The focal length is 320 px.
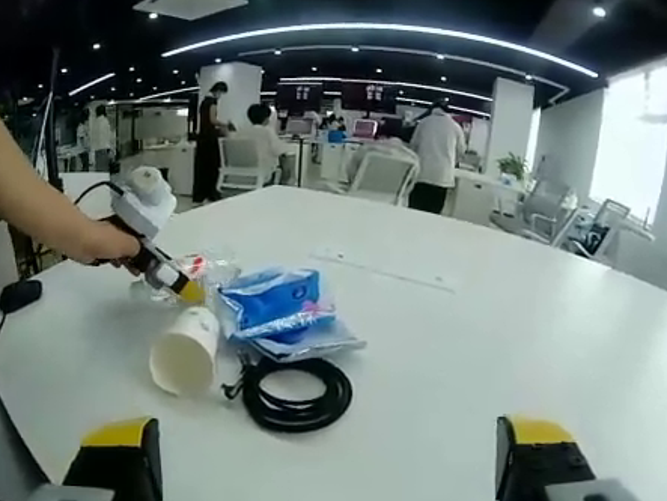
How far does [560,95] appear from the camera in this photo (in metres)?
4.045

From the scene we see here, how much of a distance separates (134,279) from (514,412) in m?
0.597

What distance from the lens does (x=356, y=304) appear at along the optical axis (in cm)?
46.8

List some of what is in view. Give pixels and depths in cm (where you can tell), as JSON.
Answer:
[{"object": "cup", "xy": [185, 352], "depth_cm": 25.4}, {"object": "coiled cable", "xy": [295, 393]}, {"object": "pack", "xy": [270, 301], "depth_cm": 36.1}]

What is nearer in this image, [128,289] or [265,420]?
[265,420]

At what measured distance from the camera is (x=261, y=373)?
0.301m

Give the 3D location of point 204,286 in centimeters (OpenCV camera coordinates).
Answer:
(-18.3, 4.8, 42.1)

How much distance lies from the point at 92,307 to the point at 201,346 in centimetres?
27.8

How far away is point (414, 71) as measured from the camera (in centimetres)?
520.8

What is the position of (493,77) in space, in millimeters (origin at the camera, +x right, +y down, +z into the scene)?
(2843, -3209, 4583)

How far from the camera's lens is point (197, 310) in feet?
1.031

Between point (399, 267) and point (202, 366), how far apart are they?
443 mm

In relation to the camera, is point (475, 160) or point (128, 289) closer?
point (128, 289)

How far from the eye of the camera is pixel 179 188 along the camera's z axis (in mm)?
3986

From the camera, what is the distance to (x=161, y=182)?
32.9 cm

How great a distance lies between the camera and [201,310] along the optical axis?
1.044ft

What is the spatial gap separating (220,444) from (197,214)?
0.738 meters

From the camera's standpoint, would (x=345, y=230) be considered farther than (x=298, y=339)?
Yes
